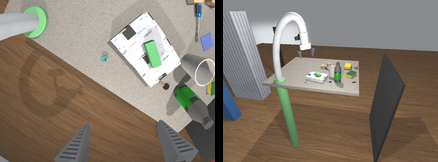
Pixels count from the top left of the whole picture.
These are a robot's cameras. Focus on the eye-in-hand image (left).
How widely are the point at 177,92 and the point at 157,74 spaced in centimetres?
10.4

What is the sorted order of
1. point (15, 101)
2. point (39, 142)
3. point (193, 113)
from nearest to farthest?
point (193, 113) → point (15, 101) → point (39, 142)

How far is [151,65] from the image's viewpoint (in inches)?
12.44

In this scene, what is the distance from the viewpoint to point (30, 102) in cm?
153.3

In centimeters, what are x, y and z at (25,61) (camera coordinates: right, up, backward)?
(-98.1, 24.3, -128.8)

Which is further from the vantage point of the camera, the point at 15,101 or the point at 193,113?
the point at 15,101

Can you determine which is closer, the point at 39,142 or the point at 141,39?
the point at 141,39

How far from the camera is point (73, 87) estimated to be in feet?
4.689

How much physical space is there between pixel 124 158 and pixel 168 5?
2416 millimetres

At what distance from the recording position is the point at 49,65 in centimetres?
131.6

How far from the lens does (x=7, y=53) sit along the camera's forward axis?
4.047ft

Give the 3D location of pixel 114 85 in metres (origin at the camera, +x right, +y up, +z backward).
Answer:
(0.022, -0.012, -0.377)

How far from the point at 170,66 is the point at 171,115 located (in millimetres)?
217

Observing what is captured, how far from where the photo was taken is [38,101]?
1.519 meters

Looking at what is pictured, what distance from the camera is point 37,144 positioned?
6.340 ft

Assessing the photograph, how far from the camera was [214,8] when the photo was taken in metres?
0.258

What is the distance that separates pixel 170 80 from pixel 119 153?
6.673ft
